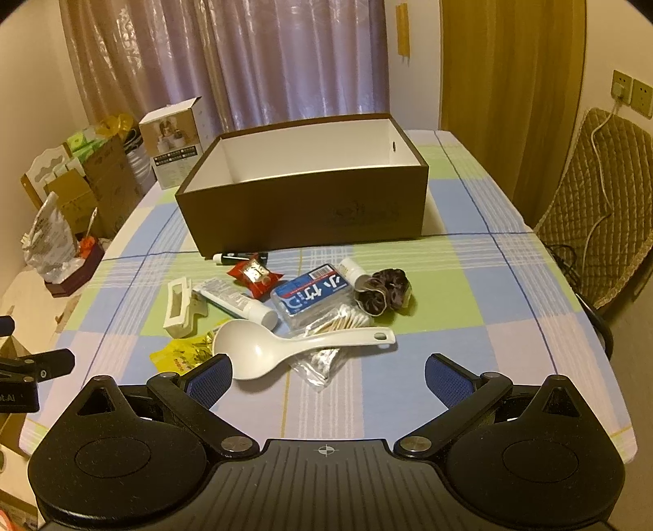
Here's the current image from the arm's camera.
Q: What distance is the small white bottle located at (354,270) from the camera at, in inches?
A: 14.3 inches.
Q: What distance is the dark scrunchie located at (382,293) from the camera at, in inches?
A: 12.4 inches.
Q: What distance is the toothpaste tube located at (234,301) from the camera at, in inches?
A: 13.9 inches.
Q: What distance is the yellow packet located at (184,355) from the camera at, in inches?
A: 11.8 inches.
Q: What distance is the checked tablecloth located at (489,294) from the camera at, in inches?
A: 13.7 inches.
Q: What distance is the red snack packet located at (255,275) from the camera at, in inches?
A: 15.0 inches.
